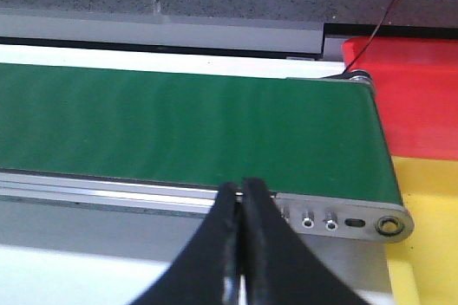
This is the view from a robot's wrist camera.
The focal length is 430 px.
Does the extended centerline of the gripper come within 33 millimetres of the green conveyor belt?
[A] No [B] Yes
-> [A] No
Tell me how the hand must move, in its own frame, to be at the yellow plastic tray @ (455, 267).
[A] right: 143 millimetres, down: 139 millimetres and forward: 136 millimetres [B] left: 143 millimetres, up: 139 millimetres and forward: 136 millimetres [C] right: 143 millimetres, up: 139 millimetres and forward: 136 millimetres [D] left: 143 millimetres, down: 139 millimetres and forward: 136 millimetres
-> [A] right: 143 millimetres, down: 139 millimetres and forward: 136 millimetres
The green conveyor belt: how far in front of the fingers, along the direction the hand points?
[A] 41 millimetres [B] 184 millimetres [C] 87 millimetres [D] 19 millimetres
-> [B] 184 millimetres
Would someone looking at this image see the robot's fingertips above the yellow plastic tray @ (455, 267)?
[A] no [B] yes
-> [B] yes
